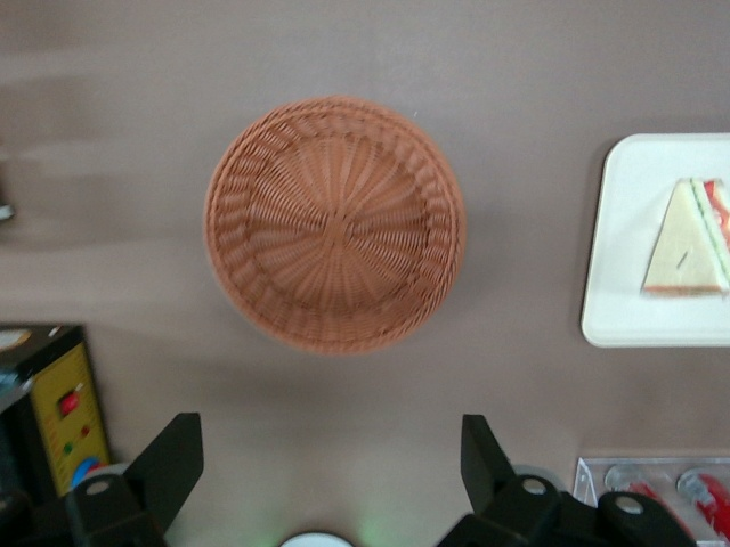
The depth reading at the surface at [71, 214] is 55.4 centimetres.
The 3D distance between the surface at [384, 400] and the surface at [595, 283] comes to 32.1 centimetres.
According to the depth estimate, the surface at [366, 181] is 51.9 centimetres from the camera.
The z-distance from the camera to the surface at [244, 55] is 49.3 centimetres.
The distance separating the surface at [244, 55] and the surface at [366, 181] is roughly 19.5 centimetres.
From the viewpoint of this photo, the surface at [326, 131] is 49.4 centimetres away.
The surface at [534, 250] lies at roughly 55.5 centimetres from the camera.
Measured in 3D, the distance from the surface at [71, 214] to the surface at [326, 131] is 34.4 centimetres.
